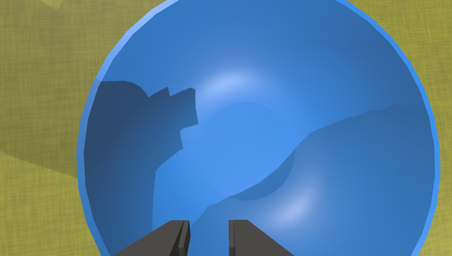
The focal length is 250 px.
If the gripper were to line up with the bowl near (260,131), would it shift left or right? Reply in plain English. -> Right, as far as I can tell.
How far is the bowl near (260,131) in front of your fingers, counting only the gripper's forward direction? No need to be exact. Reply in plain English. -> Around 7 cm to go.
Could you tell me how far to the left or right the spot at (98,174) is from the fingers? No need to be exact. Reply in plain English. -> 5 cm left, more or less.
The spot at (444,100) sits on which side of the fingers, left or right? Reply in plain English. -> Right for the spot at (444,100).
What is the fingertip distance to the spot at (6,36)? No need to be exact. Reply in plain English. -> The spot at (6,36) is 19 cm away.
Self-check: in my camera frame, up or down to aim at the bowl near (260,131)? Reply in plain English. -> Move up in the image.
